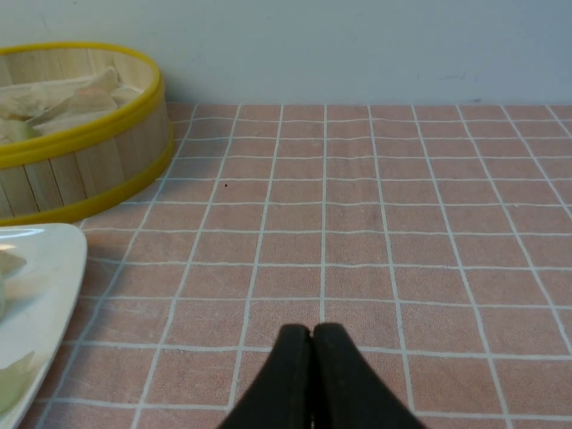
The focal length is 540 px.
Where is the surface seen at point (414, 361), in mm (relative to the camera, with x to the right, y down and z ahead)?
(74, 84, 306)

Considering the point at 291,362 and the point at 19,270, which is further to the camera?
the point at 19,270

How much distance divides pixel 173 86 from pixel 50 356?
15.55 inches

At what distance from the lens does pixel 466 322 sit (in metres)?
0.330

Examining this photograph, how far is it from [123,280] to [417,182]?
0.257 meters

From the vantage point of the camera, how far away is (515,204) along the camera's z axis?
436mm

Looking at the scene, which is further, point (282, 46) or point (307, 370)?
point (282, 46)

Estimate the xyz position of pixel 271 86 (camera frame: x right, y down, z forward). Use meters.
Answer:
(-0.016, -0.144, 0.609)

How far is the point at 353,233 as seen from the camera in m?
0.410

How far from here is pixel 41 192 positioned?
1.356ft

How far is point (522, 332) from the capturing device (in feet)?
1.053

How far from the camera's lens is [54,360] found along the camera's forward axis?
31.7 cm

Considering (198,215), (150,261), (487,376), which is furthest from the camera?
(198,215)

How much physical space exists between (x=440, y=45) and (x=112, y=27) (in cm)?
34.8

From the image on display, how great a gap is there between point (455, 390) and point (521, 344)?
5.6 centimetres

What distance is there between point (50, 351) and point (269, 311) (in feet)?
0.417

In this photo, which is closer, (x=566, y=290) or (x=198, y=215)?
(x=566, y=290)

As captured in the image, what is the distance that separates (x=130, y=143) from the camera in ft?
1.480

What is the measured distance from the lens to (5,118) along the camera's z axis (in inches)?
20.29

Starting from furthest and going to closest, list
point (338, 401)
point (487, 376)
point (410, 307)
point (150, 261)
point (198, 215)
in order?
point (198, 215)
point (150, 261)
point (410, 307)
point (487, 376)
point (338, 401)

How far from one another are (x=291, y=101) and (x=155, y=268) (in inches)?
11.95

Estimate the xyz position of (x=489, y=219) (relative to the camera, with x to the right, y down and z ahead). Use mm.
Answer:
(158, 4, 419)

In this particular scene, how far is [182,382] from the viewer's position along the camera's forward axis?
0.299 m
